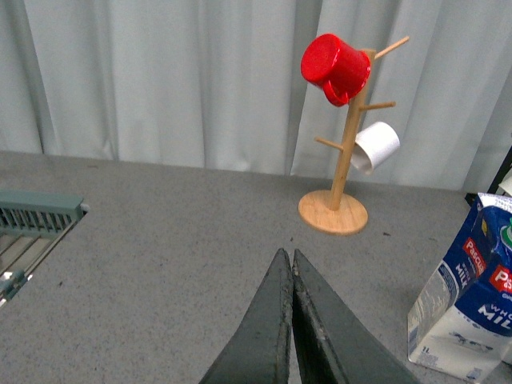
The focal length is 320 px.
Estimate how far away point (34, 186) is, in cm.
63.4
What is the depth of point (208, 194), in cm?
64.3
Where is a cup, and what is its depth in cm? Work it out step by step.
Position in the image: (338, 68)
Edges: (310, 43), (361, 90)
Size in the image = √((361 - 310)² + (90 - 43)²) = 69 px
Physical size ≈ 9.4 cm
Distance from the camera = focal length × physical size / size in the image = 320 × 9.4 / 69 = 43.6 cm
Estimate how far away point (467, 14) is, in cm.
54.2
